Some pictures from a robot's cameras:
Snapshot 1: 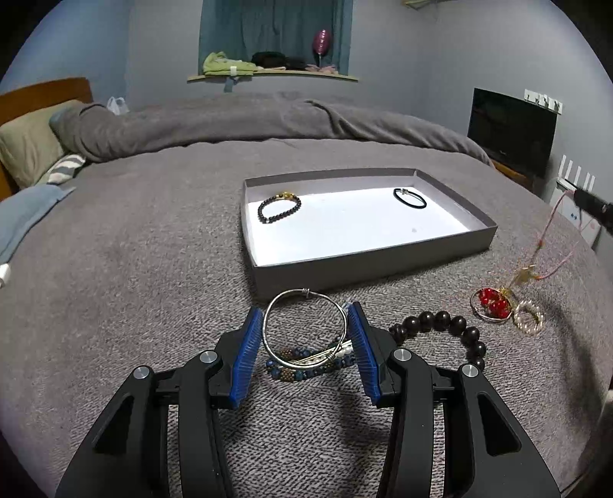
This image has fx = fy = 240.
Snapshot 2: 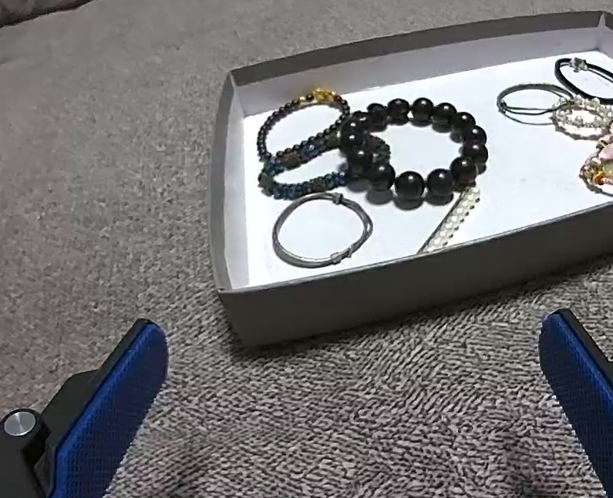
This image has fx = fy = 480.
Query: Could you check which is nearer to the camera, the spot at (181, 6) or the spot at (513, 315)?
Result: the spot at (513, 315)
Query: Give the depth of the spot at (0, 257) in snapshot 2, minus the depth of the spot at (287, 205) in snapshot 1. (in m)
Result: -0.073 meters
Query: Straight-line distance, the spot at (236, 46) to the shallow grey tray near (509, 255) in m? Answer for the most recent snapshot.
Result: 0.336 meters
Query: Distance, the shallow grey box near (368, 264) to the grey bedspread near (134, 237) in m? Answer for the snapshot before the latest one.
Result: 0.274 meters
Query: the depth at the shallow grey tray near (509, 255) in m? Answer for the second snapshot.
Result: 0.162 meters
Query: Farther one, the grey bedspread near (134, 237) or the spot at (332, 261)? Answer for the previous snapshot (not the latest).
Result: the grey bedspread near (134, 237)
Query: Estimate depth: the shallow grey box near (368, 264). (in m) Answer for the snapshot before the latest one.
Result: 0.186 meters
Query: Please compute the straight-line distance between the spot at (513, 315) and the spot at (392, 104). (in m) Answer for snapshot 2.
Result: 0.158 meters
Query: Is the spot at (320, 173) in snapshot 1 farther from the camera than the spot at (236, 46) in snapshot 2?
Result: nope
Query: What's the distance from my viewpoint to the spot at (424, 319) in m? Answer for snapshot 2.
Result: 0.177 meters
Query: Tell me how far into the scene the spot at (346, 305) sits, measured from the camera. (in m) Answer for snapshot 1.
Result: 0.179 meters
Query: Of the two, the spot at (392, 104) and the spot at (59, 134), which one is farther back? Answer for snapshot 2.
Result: the spot at (59, 134)
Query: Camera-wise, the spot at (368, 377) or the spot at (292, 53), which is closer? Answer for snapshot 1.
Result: the spot at (368, 377)
